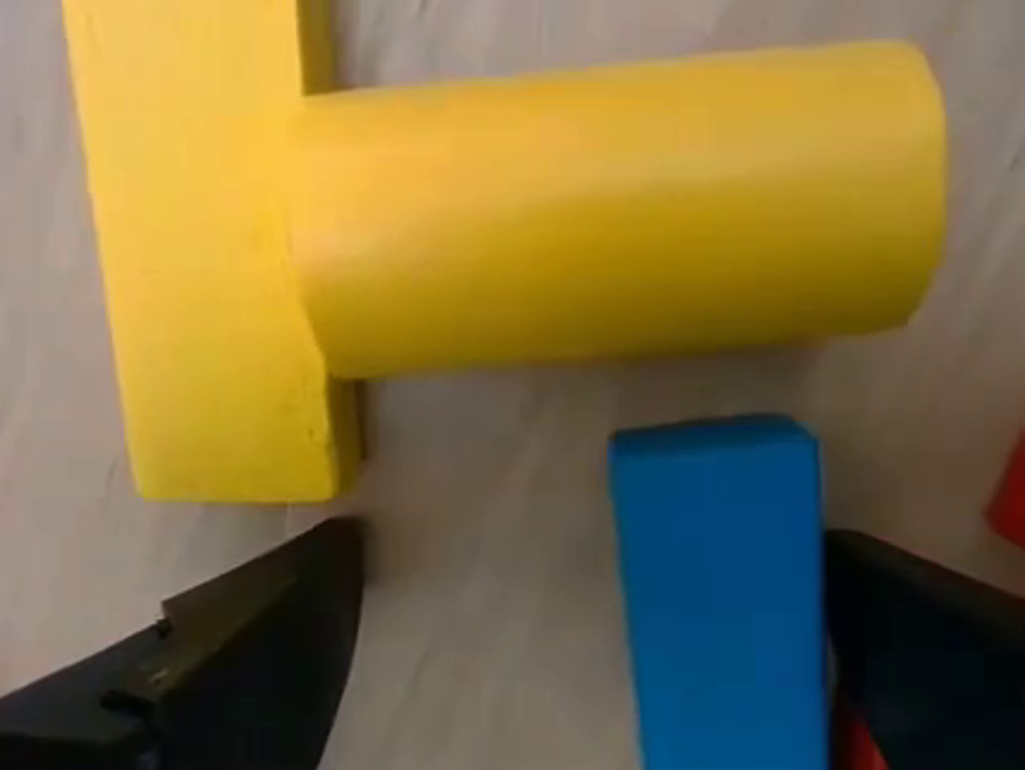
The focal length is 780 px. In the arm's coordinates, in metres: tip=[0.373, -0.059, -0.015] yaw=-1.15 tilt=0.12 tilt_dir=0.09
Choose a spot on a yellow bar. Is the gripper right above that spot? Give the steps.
Yellow bar: at (686, 204)
Going straight down, the gripper lands at: (603, 573)
Error right in the image ≈ 0.003 m
Error up in the image ≈ 0.048 m
Image right, in the arm's axes = (cos(yaw), sin(yaw)) = (cos(-1.15), sin(-1.15)) = (0.408, -0.913)
Image up, in the arm's axes = (-sin(yaw), cos(yaw)) = (0.913, 0.408)
Move = error right · image right + error up · image up = 0.003 · (0.408, -0.913) + 0.048 · (0.913, 0.408) = (0.045, 0.017) m
Goal = tip + move = (0.373, -0.059) + (0.045, 0.017) = (0.418, -0.042) m
Distance to move = √(0.045² + 0.017²) = 0.048 m
Lined up (within 0.02 m)? 0.048 ≥ 0.02, so no
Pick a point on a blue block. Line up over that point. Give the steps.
Blue block: at (713, 479)
Going straight down, the gripper lands at: (603, 573)
Error right in the image ≈ 0.009 m
Error up in the image ≈ 0.020 m
Image right, in the arm's axes = (cos(yaw), sin(yaw)) = (cos(-1.15), sin(-1.15)) = (0.408, -0.913)
Image up, in the arm's axes = (-sin(yaw), cos(yaw)) = (0.913, 0.408)
Move = error right · image right + error up · image up = 0.009 · (0.408, -0.913) + 0.020 · (0.913, 0.408) = (0.022, 0.000) m
Goal = tip + move = (0.373, -0.059) + (0.022, 0.000) = (0.395, -0.059) m
Distance to move = √(0.022² + 0.000²) = 0.022 m
Lined up before moving (within 0.02 m)? 0.022 ≥ 0.02, so no
